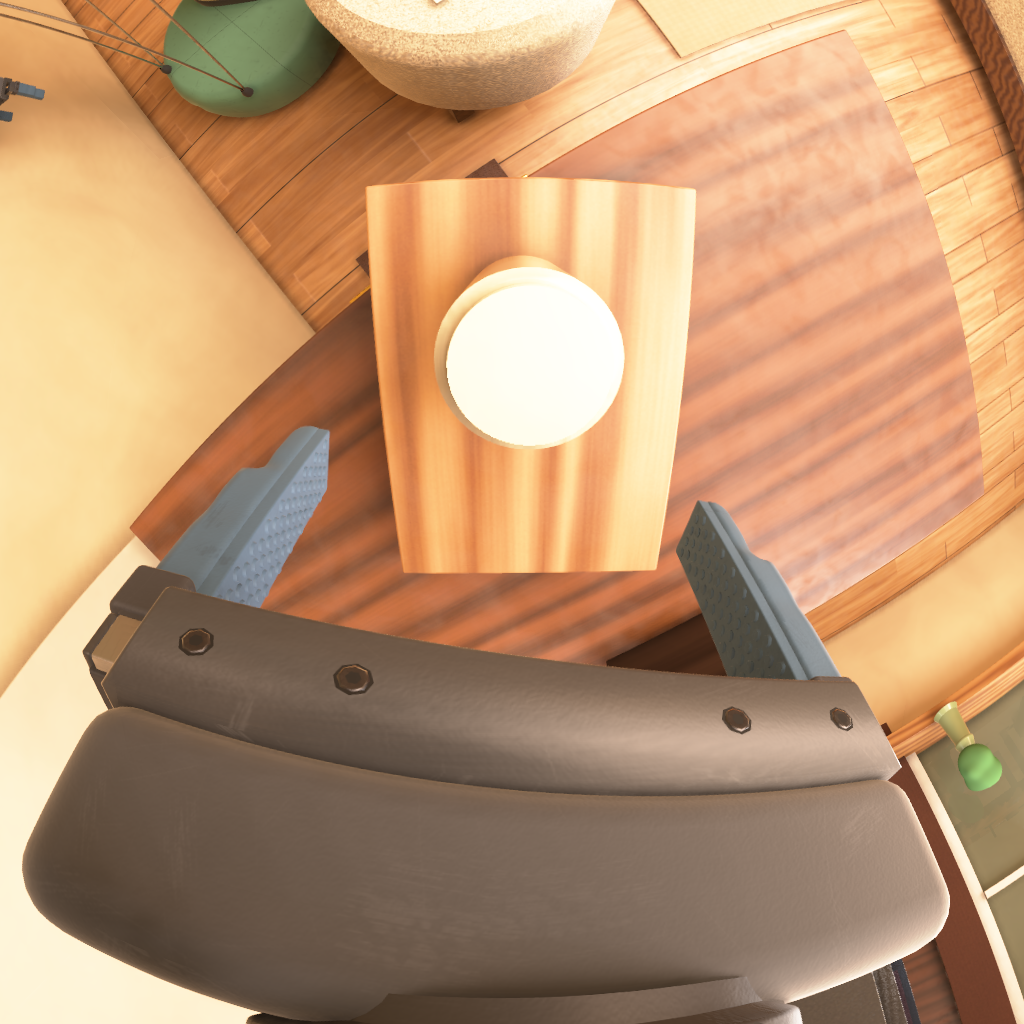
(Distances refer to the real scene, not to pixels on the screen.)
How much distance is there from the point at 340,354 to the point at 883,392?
1.693 ft

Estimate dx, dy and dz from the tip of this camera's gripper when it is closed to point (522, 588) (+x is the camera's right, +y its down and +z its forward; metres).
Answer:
(0.010, 0.084, 0.382)

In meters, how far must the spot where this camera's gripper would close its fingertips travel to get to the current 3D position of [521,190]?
0.21

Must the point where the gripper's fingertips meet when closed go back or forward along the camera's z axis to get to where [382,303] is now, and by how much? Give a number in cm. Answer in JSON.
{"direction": "forward", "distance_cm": 14.6}

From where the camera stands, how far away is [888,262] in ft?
1.17

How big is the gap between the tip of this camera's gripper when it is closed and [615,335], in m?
0.08

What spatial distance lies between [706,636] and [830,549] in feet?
0.58

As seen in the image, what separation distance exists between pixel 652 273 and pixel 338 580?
0.42m

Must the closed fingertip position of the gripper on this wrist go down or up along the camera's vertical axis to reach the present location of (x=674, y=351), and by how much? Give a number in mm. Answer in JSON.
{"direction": "up", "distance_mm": 98}

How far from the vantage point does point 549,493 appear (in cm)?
36.6

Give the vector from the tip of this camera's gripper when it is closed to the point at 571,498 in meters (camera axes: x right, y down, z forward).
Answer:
(0.041, -0.004, 0.215)

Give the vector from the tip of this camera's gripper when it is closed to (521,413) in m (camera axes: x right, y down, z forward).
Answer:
(0.003, -0.031, 0.038)

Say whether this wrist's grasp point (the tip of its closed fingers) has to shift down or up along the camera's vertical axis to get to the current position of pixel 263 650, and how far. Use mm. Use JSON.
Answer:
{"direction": "down", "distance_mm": 22}

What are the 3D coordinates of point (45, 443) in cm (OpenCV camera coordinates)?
(-66.6, -9.8, 53.1)

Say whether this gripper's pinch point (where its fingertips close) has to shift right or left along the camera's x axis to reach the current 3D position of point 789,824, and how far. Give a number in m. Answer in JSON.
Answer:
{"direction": "right", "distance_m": 0.032}

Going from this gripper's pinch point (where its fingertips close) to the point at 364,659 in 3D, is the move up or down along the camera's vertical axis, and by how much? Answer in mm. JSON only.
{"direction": "down", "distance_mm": 23}

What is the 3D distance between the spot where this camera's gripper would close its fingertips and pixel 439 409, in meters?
0.20

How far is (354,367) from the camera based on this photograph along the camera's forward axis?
1.370ft

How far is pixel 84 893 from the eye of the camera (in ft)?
0.08

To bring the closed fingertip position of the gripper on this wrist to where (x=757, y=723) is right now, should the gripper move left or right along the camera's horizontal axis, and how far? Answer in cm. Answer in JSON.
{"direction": "right", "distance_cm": 3.3}
